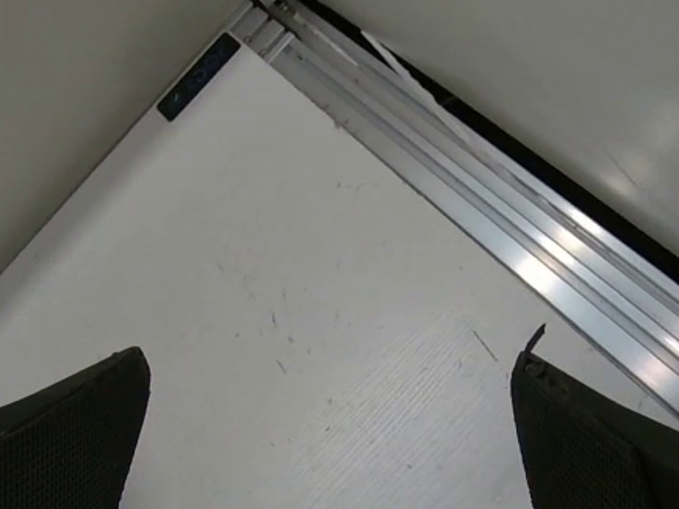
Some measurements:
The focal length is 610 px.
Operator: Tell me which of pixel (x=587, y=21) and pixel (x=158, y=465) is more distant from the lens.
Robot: pixel (x=158, y=465)
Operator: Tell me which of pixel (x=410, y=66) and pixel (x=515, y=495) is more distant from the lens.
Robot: pixel (x=410, y=66)
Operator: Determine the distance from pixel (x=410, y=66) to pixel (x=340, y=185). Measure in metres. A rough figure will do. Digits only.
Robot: 0.16
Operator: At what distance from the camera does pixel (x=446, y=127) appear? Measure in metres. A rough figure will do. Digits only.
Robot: 0.57
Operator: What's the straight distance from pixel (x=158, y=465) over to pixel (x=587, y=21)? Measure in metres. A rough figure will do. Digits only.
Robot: 0.48
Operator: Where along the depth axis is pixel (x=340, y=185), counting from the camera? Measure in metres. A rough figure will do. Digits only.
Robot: 0.56
